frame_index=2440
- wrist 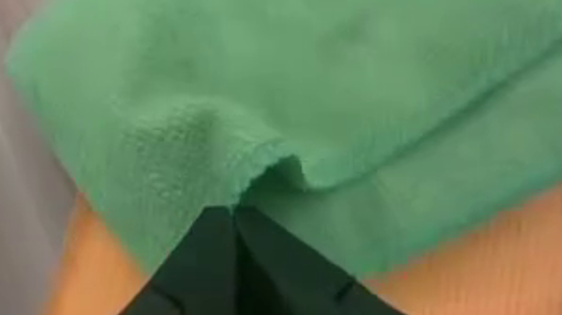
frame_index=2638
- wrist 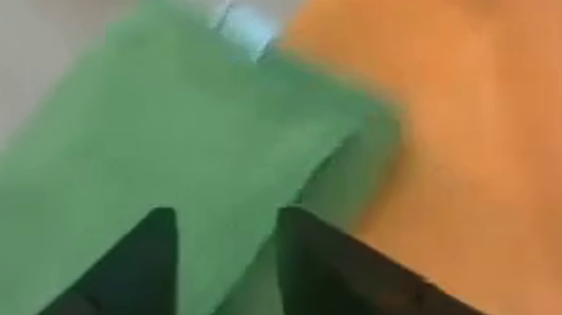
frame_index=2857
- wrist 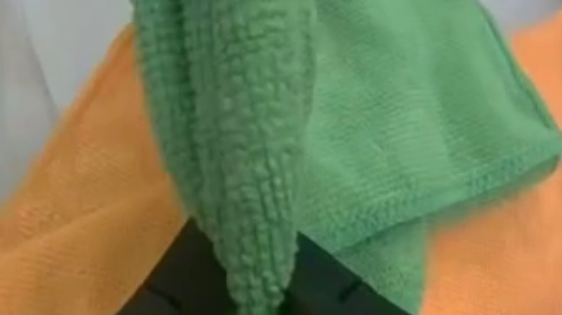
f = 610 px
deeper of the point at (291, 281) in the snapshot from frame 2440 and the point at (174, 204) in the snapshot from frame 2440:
point at (174, 204) in the snapshot from frame 2440
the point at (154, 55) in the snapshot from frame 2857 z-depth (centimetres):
8.5
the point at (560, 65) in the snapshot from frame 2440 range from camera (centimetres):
12.8
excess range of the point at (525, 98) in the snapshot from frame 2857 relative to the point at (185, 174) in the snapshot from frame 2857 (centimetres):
12.7
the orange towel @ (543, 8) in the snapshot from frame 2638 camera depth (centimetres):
15.7
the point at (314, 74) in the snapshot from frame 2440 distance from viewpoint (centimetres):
14.0
